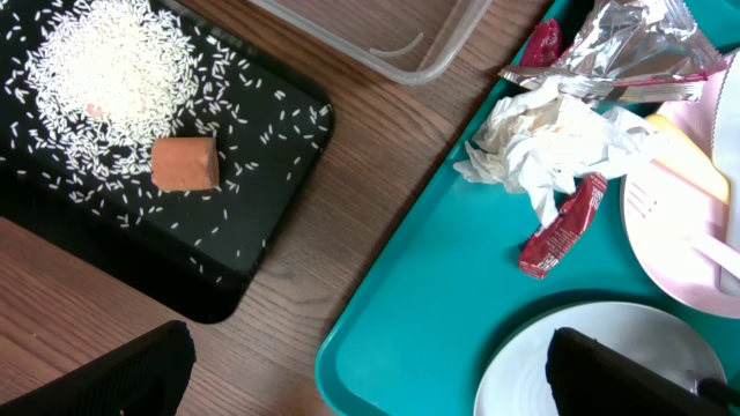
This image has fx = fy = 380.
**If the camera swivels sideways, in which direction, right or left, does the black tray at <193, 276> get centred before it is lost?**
Left

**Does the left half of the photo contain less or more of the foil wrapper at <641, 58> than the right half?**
Less

